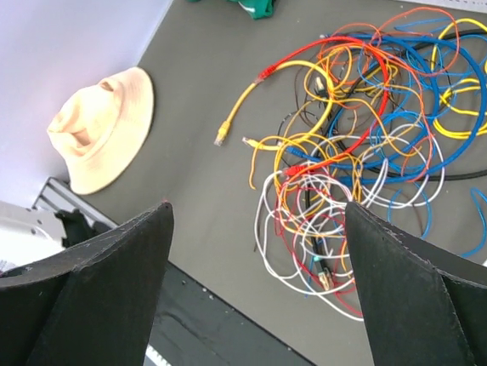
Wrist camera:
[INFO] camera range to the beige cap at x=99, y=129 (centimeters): 66
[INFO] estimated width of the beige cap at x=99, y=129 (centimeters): 20
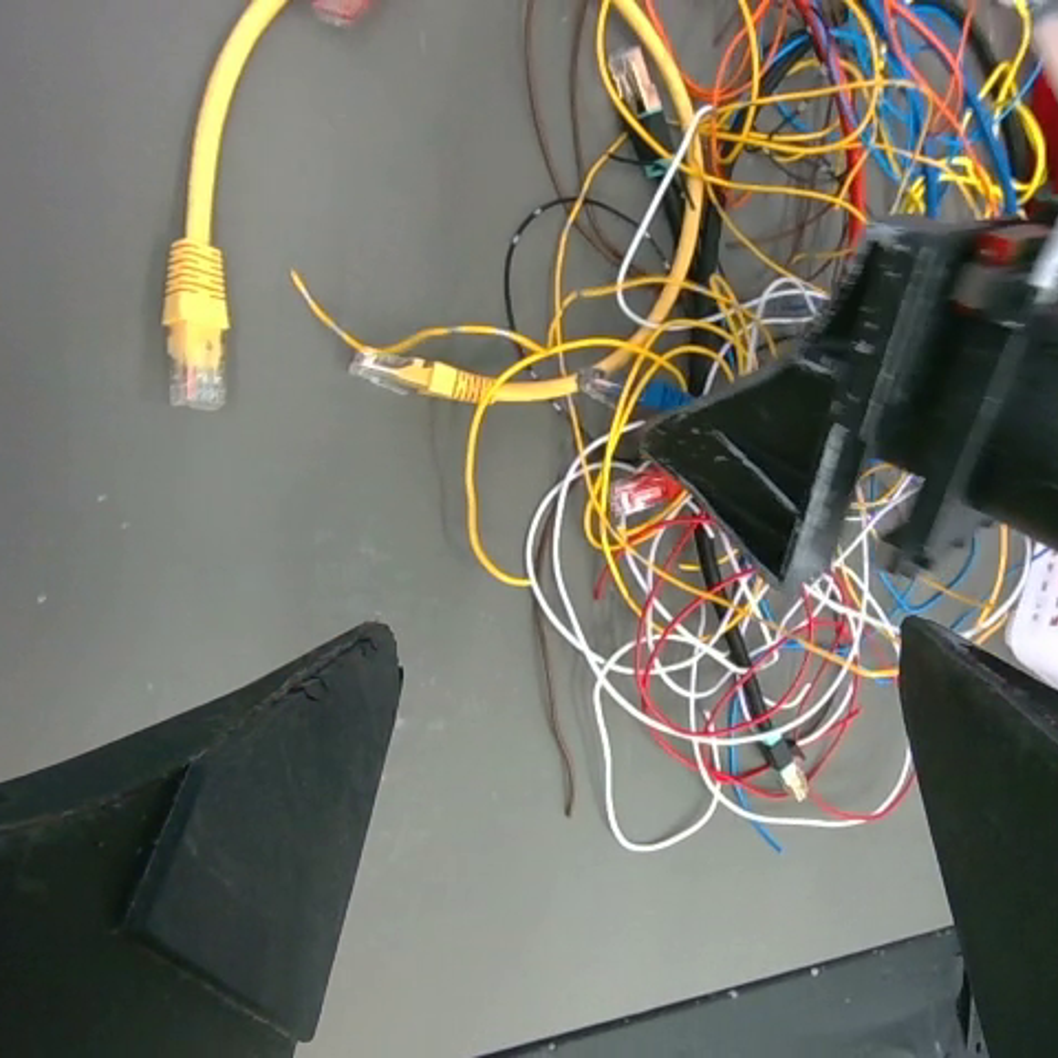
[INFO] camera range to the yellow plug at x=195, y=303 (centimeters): 22
